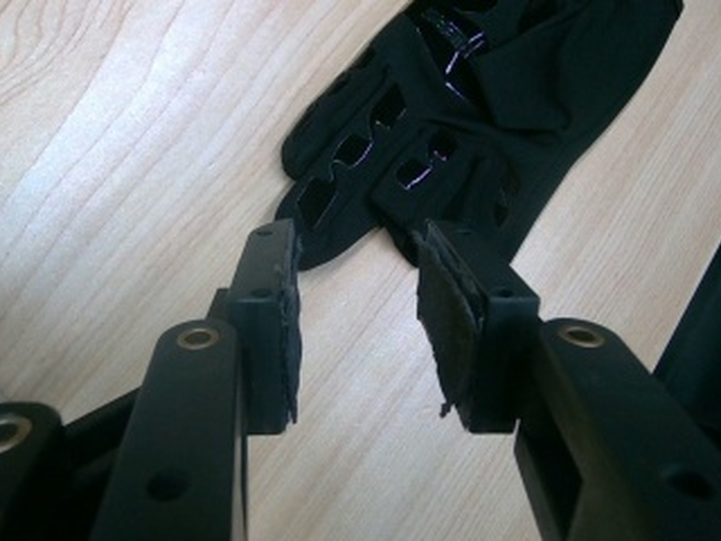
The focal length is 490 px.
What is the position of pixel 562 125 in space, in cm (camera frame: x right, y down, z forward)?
(8.5, -6.2, 21.3)

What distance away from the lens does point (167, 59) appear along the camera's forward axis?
18.2 cm

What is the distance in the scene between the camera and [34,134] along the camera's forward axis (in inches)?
6.45

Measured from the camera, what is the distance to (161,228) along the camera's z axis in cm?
17.0

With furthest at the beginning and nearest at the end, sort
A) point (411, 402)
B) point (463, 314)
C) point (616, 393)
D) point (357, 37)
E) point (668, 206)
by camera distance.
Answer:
point (668, 206) → point (357, 37) → point (411, 402) → point (463, 314) → point (616, 393)

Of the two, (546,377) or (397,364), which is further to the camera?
(397,364)

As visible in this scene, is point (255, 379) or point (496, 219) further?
point (496, 219)

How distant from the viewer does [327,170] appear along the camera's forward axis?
0.18 metres

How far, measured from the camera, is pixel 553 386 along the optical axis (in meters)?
0.07

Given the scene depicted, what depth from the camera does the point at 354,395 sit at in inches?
6.97

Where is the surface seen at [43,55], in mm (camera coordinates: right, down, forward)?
(-116, -79, 170)

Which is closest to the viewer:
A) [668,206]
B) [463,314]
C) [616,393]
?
[616,393]

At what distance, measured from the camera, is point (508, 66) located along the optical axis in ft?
0.67

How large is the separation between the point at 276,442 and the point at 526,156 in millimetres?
147

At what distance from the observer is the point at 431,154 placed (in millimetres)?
187

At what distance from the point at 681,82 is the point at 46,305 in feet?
0.98

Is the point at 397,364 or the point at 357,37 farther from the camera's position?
the point at 357,37

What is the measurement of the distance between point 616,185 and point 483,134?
0.250ft

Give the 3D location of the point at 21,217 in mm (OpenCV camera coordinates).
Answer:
(-115, -18, 158)

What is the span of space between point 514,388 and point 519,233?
0.12 meters

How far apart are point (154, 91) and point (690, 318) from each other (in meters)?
0.27

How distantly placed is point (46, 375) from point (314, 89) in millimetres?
143

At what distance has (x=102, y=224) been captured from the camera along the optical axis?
164 mm
